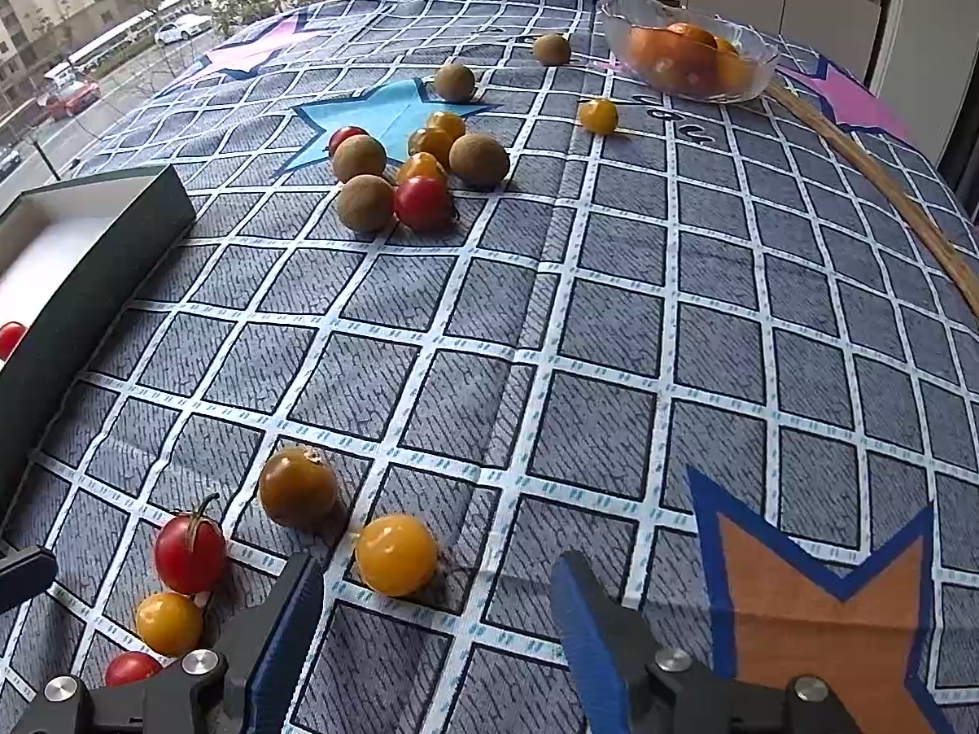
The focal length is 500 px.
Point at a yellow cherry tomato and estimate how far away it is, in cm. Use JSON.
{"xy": [395, 548], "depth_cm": 11.9}
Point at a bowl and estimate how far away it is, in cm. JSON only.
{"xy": [679, 63], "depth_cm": 22.2}
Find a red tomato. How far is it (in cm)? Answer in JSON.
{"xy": [191, 544], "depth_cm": 12.3}
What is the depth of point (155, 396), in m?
0.176
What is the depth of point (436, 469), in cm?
14.5
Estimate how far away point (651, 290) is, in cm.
16.7
